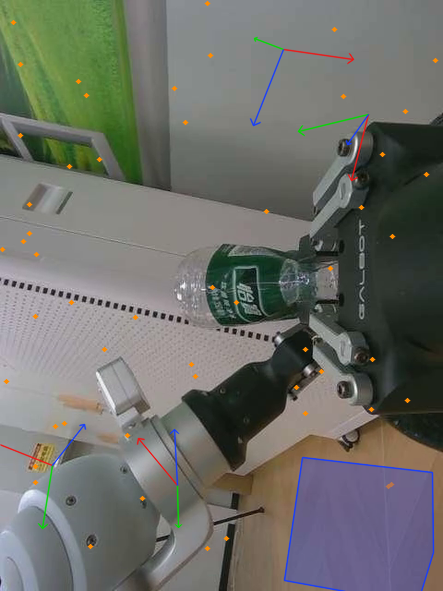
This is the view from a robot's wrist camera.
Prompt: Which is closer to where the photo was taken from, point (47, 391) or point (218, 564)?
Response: point (47, 391)

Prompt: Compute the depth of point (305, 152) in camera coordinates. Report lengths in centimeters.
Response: 91.0

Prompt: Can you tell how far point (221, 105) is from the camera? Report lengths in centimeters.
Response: 84.3

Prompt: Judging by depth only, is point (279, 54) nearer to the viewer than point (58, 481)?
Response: no

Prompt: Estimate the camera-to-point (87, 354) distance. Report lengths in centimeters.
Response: 82.0

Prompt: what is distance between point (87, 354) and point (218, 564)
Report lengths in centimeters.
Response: 277.3

